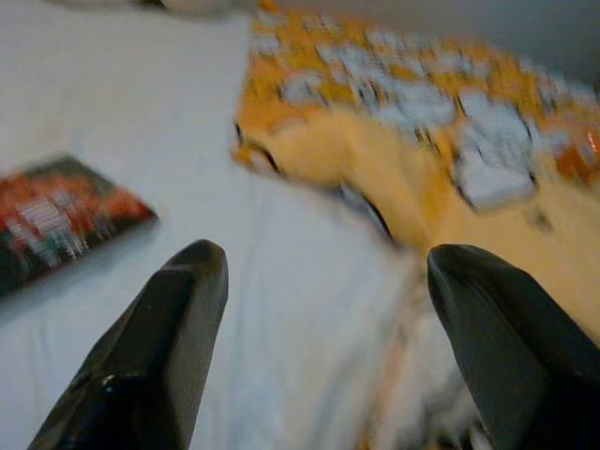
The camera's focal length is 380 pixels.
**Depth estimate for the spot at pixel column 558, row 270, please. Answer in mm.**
Around 290 millimetres.

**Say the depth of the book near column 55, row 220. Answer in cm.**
Looks like 31.1 centimetres.

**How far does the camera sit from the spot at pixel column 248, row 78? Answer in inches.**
Estimated at 25.9 inches.

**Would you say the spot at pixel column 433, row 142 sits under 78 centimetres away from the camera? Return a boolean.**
True

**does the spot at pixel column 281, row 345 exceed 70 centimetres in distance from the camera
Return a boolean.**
False

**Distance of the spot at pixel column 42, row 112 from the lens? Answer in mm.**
It's about 479 millimetres away.

